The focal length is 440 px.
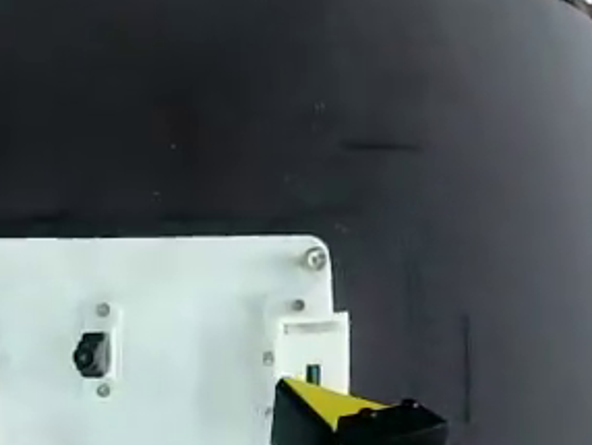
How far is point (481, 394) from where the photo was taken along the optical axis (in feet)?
0.686

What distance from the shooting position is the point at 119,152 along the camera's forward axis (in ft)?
0.600

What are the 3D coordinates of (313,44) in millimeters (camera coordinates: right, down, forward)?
(15, -97, 231)

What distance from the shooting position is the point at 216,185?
7.57 inches

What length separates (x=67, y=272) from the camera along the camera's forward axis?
15.5cm

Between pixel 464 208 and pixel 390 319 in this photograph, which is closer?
pixel 390 319

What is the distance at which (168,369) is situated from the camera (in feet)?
0.520

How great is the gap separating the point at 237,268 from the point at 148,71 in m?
0.106

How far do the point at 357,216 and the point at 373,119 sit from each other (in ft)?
0.182

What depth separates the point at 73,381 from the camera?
146 millimetres

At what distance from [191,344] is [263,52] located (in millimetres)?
150

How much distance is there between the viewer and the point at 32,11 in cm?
19.0

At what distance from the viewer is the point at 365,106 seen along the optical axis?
229 mm

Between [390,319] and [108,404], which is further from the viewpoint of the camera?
[390,319]

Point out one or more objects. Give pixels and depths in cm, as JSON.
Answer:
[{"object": "small plug", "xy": [92, 354], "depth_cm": 11.8}]

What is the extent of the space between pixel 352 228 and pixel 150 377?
11.2 cm

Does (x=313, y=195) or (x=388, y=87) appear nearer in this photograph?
(x=313, y=195)

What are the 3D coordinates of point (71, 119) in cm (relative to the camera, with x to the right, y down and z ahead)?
(-10.2, -5.0, 18.1)
